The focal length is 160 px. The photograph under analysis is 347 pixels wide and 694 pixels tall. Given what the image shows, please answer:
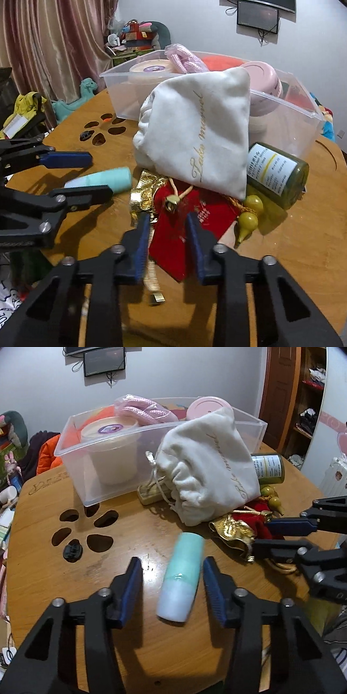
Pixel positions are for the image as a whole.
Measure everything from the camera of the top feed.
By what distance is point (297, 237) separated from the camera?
0.11 m

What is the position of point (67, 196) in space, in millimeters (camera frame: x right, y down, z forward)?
(-78, 17, 103)

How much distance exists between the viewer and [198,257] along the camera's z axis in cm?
7.3

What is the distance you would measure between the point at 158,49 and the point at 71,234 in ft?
6.29

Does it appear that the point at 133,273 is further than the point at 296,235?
No

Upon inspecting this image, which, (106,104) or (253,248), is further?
(106,104)

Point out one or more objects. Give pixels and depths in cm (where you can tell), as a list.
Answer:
- white drawstring bag [193, 133]: 12.5 cm
- clear bin [310, 125]
- red velvet pouch [183, 235]: 11.0 cm
- green jar [276, 176]: 9.8 cm

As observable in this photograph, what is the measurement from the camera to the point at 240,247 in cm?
11.0

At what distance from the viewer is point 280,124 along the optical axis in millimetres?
123

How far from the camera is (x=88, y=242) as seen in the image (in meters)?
0.12

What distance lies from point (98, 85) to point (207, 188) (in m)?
2.02

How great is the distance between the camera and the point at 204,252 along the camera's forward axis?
0.246ft

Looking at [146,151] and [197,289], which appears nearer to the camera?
[197,289]

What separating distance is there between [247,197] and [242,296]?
0.287 ft

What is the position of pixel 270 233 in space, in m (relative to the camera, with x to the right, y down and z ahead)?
(0.082, 0.050, 0.115)

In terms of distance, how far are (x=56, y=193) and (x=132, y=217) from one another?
0.212ft

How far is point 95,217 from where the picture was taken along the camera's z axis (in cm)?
13.2

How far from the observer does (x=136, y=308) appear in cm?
8.5
